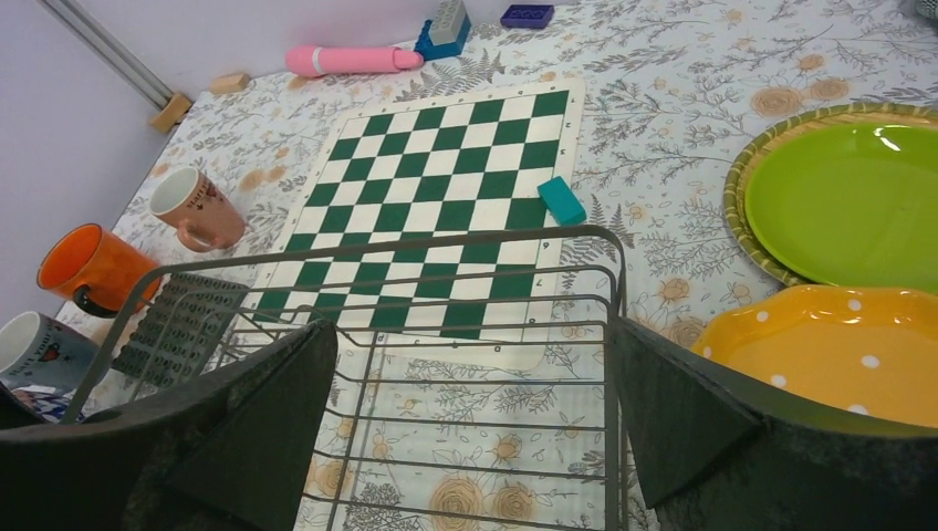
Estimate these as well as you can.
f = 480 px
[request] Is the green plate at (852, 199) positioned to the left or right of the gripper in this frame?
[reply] right
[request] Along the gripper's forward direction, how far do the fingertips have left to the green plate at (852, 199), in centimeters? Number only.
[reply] 17.2
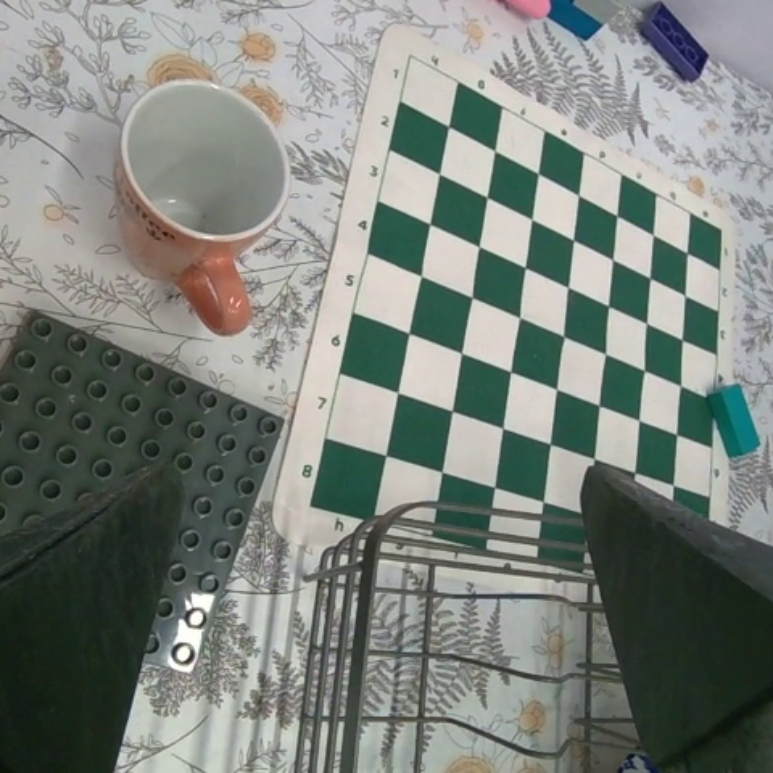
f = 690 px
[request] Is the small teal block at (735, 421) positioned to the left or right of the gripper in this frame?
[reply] right
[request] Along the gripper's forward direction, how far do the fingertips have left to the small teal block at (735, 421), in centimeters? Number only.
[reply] 22.8
